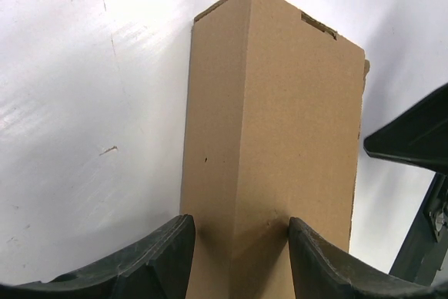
* **box position in the image:** (269, 115)
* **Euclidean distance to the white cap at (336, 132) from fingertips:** Not visible
